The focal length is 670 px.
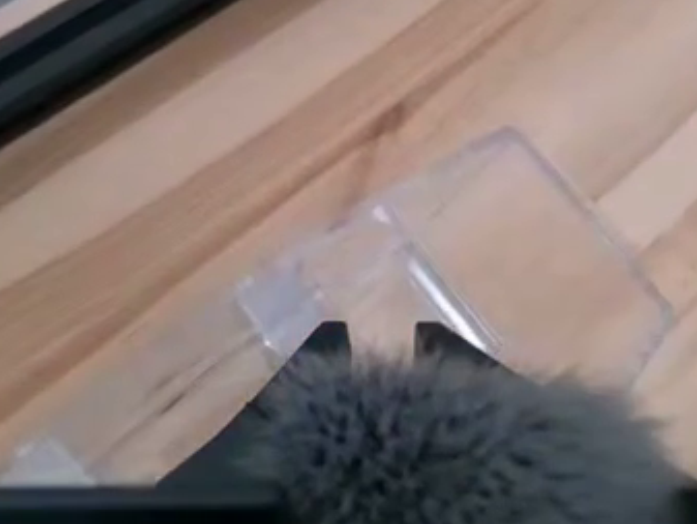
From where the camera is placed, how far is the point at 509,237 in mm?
226

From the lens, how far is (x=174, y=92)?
0.214 metres

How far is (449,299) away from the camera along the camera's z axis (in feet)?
0.711

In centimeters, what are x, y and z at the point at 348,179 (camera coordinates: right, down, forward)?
(0.0, -2.7, 21.9)

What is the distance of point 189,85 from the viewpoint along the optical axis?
215 millimetres

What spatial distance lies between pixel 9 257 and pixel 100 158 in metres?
0.040

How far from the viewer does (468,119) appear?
23.4cm

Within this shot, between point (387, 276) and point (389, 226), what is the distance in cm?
1.7

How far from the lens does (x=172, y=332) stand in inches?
7.74

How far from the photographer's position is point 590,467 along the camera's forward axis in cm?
6.2

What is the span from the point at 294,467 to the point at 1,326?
0.511 feet

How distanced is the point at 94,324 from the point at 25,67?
0.078 meters

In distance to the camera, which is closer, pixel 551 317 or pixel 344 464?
pixel 344 464

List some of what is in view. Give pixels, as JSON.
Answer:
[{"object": "fluffy brush", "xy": [466, 464]}, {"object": "clear holder", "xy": [487, 268]}]

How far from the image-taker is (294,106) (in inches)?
8.71

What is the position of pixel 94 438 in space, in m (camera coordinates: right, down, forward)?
(-0.071, 0.049, 0.186)

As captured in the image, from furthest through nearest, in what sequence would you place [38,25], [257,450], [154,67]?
1. [154,67]
2. [38,25]
3. [257,450]

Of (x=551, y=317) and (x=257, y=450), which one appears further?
(x=551, y=317)
